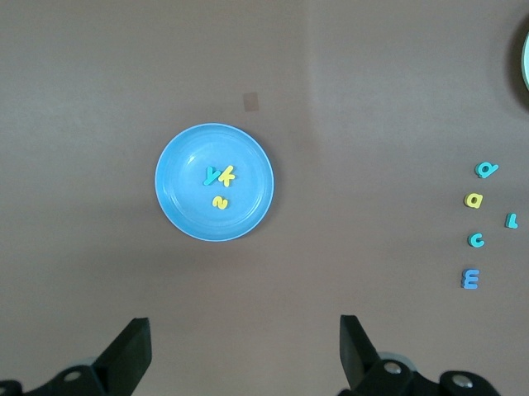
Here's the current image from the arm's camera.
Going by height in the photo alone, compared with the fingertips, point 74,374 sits lower.
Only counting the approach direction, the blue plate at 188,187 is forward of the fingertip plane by 39.2 centimeters.
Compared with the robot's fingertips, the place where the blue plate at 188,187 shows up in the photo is higher.
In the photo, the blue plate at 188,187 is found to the left of the gripper.
